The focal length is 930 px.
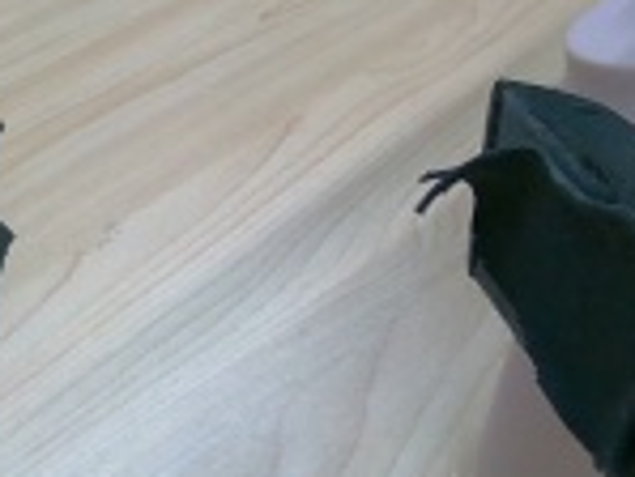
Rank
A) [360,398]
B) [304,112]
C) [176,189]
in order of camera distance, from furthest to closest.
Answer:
[304,112], [176,189], [360,398]

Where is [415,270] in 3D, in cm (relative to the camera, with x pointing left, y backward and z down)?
(-3.3, -33.9, 1.1)

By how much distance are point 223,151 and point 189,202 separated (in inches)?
1.24

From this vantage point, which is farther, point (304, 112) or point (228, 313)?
point (304, 112)

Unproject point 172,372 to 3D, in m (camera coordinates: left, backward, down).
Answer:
(0.048, -0.299, 0.043)

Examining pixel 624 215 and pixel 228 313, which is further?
pixel 228 313

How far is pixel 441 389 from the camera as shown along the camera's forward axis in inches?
12.02

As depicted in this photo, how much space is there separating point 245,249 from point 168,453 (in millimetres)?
86

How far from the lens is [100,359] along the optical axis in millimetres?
300

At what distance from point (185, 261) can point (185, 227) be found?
17mm

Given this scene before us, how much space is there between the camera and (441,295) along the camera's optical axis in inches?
13.05

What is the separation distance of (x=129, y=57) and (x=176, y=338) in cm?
15.9

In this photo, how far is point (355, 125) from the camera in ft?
1.28

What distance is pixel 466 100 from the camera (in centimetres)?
40.6

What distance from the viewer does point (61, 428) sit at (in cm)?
28.2

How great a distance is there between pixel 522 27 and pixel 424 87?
0.07m

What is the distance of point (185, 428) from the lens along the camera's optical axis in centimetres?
28.6

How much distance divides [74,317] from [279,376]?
7.2 centimetres

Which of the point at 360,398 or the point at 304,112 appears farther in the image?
the point at 304,112

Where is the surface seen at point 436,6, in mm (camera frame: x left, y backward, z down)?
(-56, -454, -112)

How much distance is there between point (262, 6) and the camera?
44.6 cm

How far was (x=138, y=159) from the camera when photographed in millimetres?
366

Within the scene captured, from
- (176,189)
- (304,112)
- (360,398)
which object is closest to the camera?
(360,398)
